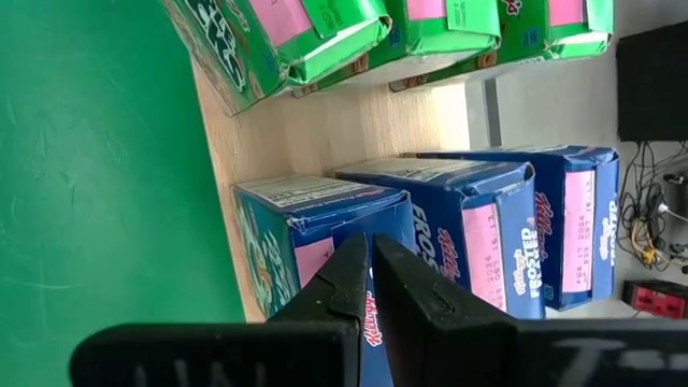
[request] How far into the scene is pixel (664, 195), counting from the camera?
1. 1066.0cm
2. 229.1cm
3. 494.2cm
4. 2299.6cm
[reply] 2
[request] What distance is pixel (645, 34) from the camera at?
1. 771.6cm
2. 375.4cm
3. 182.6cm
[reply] 3
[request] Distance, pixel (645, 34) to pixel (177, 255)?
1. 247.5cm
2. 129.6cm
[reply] 1
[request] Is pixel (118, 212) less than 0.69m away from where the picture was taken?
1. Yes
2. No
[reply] 1
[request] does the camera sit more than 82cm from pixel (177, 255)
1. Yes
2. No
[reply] 2
